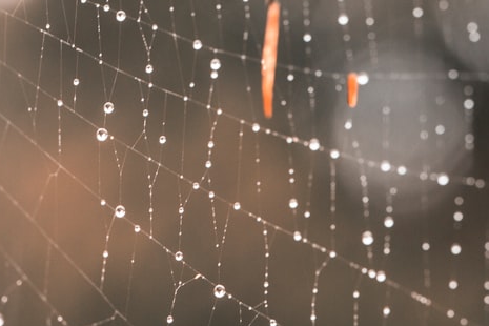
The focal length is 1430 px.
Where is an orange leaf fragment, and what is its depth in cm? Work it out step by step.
Pixel: (270, 56)
Edges: (266, 118), (273, 0)
Size in pixels = sqrt((273 - 266)^2 + (118 - 0)^2) = 118 px
True size: about 1.4 cm
Distance from the camera = focal length * true size / size in pixels = 1430 * 1.4 / 118 = 17.0 cm
